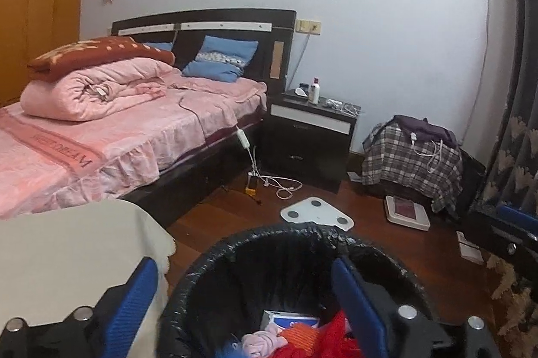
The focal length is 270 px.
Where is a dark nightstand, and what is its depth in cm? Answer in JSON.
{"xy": [309, 139], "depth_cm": 141.5}
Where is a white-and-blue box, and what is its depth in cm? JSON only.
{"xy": [289, 320], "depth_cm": 39.1}
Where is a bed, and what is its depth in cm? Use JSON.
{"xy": [71, 152], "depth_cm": 73.1}
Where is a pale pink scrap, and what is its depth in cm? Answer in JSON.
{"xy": [261, 343], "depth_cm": 32.0}
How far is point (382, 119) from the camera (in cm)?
151.0
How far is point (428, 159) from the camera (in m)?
1.21
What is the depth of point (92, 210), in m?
0.40
